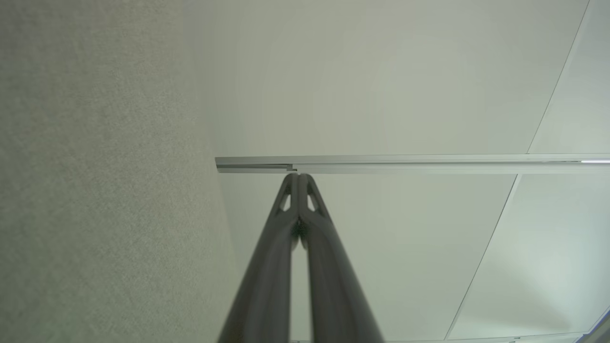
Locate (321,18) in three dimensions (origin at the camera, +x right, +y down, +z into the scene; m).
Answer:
(0.041, -0.318, 0.492)

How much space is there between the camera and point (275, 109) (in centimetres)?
56.3

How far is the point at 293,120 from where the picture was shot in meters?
0.571

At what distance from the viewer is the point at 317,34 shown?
1.648ft

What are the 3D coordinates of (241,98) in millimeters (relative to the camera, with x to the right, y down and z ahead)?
(-153, -165, 572)

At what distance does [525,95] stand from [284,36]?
0.591 m

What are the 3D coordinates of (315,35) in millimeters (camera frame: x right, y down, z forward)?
(28, -285, 503)

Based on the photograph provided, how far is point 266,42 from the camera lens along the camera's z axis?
51.1 centimetres

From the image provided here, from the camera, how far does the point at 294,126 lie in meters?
0.578

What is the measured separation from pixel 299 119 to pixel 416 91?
0.284 metres

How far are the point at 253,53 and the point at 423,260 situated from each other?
81.7 centimetres

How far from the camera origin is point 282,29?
19.69 inches

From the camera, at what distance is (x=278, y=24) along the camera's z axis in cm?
49.7

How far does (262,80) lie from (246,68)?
0.049m

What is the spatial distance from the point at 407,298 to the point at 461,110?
0.677 metres

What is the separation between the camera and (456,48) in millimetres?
497

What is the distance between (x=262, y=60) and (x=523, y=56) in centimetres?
59.8

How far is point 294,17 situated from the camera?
49.0 centimetres
